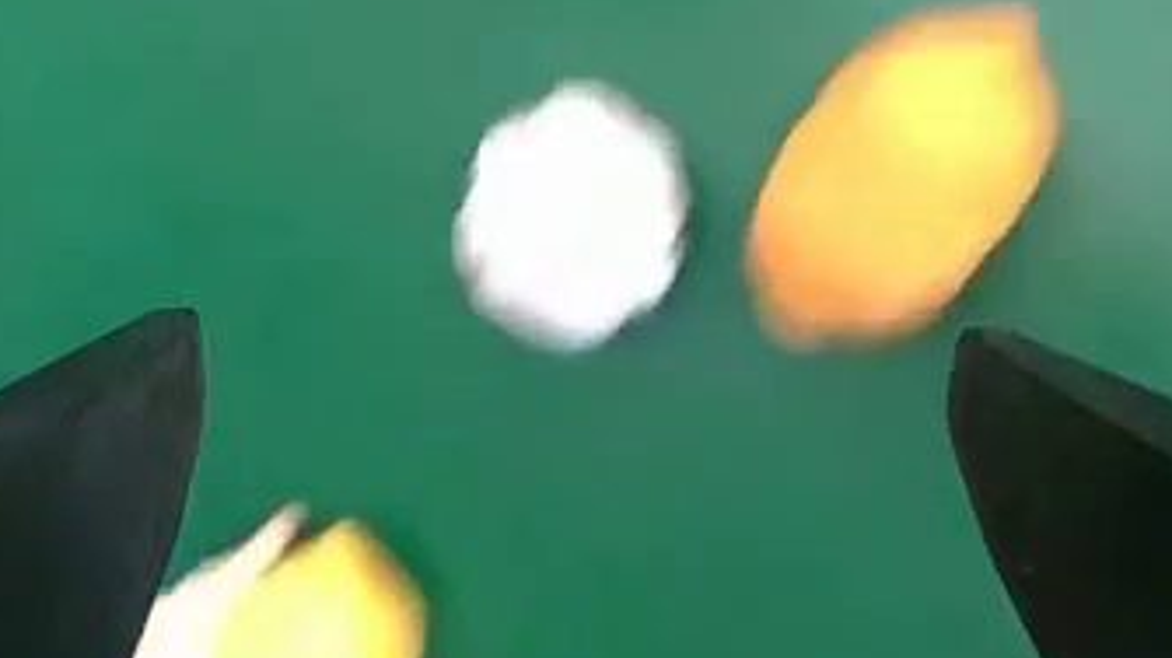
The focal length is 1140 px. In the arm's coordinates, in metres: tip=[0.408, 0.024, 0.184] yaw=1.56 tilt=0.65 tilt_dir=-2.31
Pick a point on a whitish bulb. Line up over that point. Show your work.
Whitish bulb: pixel (575, 201)
Going straight down, the gripper lands at: (874, 288)
Error right in the image: about -0.067 m
Error up in the image: about 0.018 m
Image right, in the arm's axes = (cos(yaw), sin(yaw)) = (cos(1.56), sin(1.56)) = (0.011, 1.000)
Image up, in the arm's axes = (-sin(yaw), cos(yaw)) = (-1.000, 0.011)
Move = error right * image right + error up * image up = -0.067 * (0.011, 1.000) + 0.018 * (-1.000, 0.011) = (-0.019, -0.067) m
Goal = tip + move = (0.408, 0.024) + (-0.019, -0.067) = (0.389, -0.043) m
Length of the move = sqrt((-0.019)^2 + (-0.067)^2) = 0.070 m
Lined up before moving (within 0.02 m)? 0.070 >= 0.02, so no
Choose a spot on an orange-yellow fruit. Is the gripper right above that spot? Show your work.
Orange-yellow fruit: pixel (911, 166)
Going straight down, the gripper lands at: (874, 288)
Error right in the image: about 0.008 m
Error up in the image: about 0.025 m
Image right, in the arm's axes = (cos(yaw), sin(yaw)) = (cos(1.56), sin(1.56)) = (0.011, 1.000)
Image up, in the arm's axes = (-sin(yaw), cos(yaw)) = (-1.000, 0.011)
Move = error right * image right + error up * image up = 0.008 * (0.011, 1.000) + 0.025 * (-1.000, 0.011) = (-0.025, 0.008) m
Goal = tip + move = (0.408, 0.024) + (-0.025, 0.008) = (0.383, 0.032) m
Length of the move = sqrt((-0.025)^2 + 0.008^2) = 0.026 m
Lined up (within 0.02 m)? 0.026 >= 0.02, so no
